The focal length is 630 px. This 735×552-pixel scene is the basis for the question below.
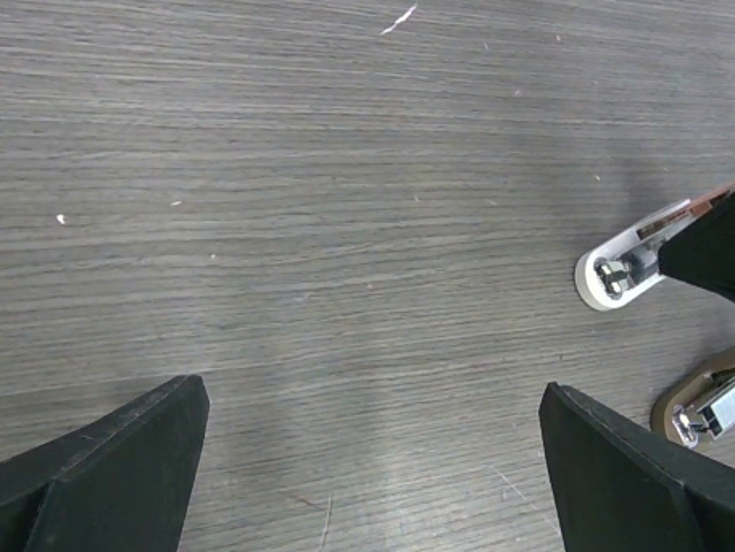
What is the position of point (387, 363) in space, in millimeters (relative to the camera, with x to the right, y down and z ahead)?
(8, 33, 234)

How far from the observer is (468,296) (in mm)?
253

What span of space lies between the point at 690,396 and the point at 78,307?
248 mm

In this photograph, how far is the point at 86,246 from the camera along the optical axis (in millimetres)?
207

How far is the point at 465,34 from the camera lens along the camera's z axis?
0.938 ft

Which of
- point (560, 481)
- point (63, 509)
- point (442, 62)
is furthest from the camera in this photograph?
point (442, 62)

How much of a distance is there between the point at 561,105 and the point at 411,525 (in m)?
0.199

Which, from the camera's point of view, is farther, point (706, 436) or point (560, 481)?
point (706, 436)

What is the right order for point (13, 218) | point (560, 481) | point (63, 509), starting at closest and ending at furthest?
1. point (63, 509)
2. point (560, 481)
3. point (13, 218)

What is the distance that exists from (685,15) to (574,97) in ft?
0.341

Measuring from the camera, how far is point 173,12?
238 millimetres

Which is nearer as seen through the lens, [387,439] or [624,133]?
[387,439]

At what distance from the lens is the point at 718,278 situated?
22.8cm

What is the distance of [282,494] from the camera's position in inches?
8.20

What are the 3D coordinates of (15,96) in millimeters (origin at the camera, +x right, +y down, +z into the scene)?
(-115, -58, 211)

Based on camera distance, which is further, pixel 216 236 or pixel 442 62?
pixel 442 62

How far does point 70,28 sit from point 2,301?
0.097 m

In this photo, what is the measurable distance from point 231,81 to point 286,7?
0.042 meters

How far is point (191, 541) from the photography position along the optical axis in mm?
195

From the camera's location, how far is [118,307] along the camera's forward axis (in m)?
0.205

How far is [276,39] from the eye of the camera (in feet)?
0.823

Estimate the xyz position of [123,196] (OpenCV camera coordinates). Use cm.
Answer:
(-8.2, -2.6, 21.5)

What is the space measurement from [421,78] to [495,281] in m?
0.091
